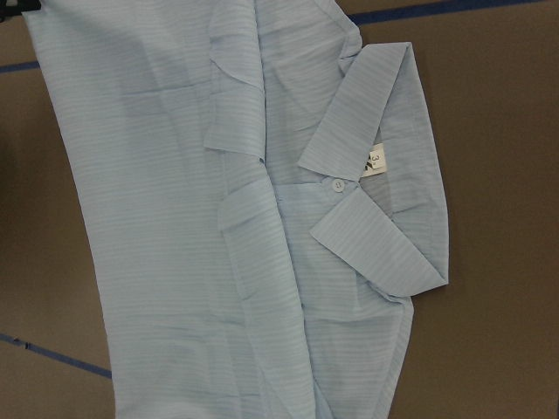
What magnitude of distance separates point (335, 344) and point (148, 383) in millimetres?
229

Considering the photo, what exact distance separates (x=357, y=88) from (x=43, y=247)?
45.2 centimetres

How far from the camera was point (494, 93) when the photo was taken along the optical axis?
1.010 feet

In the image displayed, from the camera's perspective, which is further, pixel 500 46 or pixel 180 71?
pixel 180 71

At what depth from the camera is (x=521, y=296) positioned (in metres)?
0.30

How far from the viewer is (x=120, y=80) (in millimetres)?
431

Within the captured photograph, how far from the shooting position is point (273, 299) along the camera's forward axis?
37.0 centimetres

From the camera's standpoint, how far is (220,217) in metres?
0.40

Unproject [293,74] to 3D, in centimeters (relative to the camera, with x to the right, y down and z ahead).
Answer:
(1.2, -12.4, 37.4)

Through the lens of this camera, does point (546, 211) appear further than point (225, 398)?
No

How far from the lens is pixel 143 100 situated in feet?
1.41

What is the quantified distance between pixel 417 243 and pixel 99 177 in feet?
1.12

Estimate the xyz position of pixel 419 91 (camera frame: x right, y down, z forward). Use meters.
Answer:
(0.113, -0.095, 0.328)

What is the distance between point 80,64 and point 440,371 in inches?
18.31

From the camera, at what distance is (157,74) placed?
1.371ft

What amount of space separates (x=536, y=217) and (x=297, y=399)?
247 millimetres

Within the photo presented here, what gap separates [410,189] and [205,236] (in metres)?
0.21

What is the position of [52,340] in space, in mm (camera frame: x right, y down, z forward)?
(-301, 175, 532)

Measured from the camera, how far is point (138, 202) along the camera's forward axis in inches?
17.32

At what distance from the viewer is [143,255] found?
445mm

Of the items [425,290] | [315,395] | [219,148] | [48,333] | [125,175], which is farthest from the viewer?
[48,333]

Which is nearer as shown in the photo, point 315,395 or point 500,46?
point 500,46

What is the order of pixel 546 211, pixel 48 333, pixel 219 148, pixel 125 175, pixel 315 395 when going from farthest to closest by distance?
pixel 48 333 > pixel 125 175 > pixel 219 148 > pixel 315 395 > pixel 546 211
